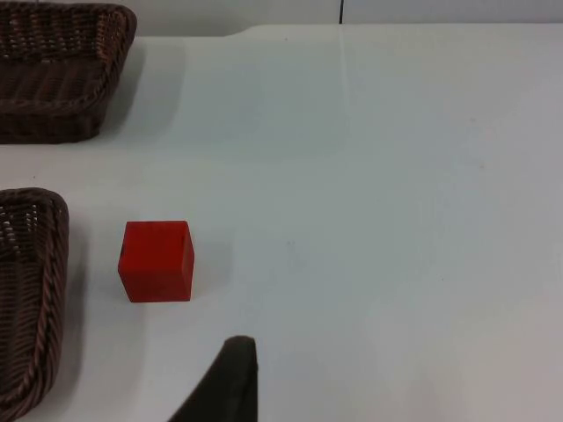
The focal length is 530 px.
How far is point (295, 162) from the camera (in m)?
0.549
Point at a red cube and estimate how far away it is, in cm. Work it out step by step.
Pixel: (156, 259)
Opposite edges: (156, 221), (156, 301)
Size in pixels = 301 - 221 = 80 px
Physical size ≈ 6.6 cm
Depth = focal length * physical size / size in pixels = 530 * 6.6 / 80 = 43.7 cm
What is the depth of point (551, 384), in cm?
39.2
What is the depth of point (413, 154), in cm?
55.4
